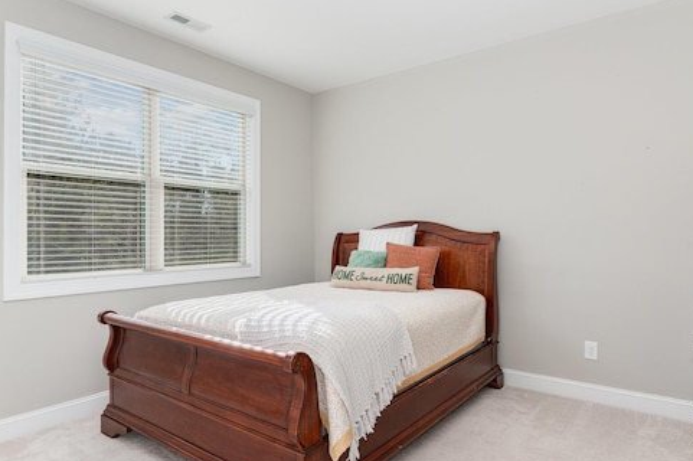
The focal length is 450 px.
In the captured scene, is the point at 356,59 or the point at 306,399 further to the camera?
the point at 356,59

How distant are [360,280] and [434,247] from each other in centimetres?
67

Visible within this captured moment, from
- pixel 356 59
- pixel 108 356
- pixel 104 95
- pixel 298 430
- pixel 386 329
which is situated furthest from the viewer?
pixel 356 59

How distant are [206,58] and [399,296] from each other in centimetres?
239

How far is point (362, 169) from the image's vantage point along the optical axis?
413 cm

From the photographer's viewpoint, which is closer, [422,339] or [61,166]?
[422,339]

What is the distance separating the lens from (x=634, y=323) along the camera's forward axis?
9.07ft

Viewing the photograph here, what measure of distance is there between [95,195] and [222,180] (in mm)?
1004

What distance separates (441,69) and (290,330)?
268cm

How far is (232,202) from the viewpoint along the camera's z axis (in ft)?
12.7

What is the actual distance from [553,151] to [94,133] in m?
3.08

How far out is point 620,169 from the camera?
2.80 meters

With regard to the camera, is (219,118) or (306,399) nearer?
(306,399)

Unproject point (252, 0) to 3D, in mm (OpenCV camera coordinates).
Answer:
(-568, -1405, 2766)

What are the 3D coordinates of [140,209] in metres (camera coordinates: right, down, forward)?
(-1.46, -0.15, 3.23)

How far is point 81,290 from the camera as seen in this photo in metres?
2.86

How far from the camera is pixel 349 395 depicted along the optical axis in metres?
1.71

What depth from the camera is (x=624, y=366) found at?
9.18 feet

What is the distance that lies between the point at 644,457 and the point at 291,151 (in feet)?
11.4

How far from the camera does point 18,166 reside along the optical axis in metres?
2.60

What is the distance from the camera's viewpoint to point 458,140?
352 cm

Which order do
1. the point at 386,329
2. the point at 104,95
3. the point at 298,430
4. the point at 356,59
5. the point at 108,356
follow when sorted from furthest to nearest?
1. the point at 356,59
2. the point at 104,95
3. the point at 108,356
4. the point at 386,329
5. the point at 298,430

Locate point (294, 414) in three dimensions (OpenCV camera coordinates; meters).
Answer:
(-0.19, 0.68, 1.64)
